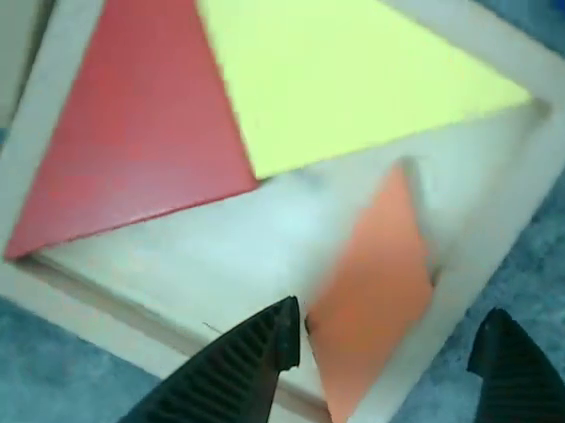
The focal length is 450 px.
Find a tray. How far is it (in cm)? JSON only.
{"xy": [560, 130], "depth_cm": 11.7}
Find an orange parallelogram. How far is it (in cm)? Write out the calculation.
Location: (376, 299)
Endpoints: (329, 268), (417, 323)
Apparent size = sqrt((417 - 329)^2 + (323 - 268)^2) = 104 px
Real size: about 3.1 cm
Distance = focal length * real size / apparent size = 450 * 3.1 / 104 = 13.4 cm
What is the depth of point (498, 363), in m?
0.099
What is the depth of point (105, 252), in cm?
13.6
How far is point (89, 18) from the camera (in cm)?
12.1
